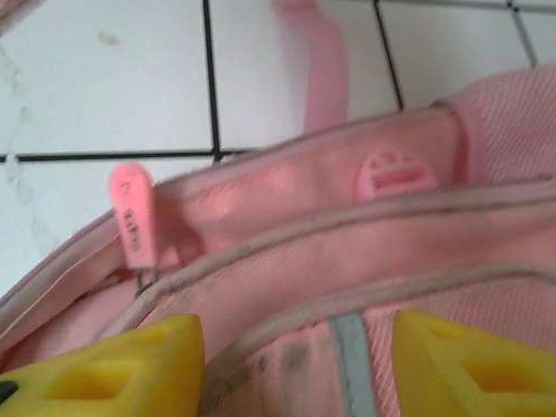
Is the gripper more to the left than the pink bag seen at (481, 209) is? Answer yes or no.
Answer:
yes
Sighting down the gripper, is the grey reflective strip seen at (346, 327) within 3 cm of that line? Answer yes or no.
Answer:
yes
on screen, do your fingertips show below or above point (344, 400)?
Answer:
above
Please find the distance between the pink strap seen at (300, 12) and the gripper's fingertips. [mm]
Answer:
around 196 mm
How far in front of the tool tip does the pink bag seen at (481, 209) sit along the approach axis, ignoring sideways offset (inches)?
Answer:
around 2.4 in
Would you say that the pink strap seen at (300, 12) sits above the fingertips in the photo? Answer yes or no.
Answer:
yes
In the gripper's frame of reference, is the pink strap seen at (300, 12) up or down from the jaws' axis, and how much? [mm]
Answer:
up by 45 mm
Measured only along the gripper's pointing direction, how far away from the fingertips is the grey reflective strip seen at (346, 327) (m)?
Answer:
around 0.013 m
